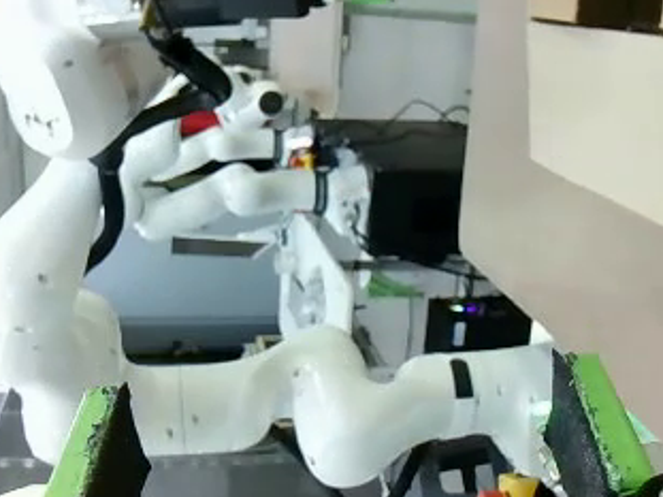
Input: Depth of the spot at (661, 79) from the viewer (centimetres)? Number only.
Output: 45.9
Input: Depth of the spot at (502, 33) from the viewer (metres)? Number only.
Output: 0.936
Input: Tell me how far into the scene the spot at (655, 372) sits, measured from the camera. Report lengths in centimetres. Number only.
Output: 64.0
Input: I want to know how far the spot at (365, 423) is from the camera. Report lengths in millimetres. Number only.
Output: 887
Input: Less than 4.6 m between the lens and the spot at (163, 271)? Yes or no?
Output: No
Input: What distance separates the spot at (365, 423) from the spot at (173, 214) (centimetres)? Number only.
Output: 131.3
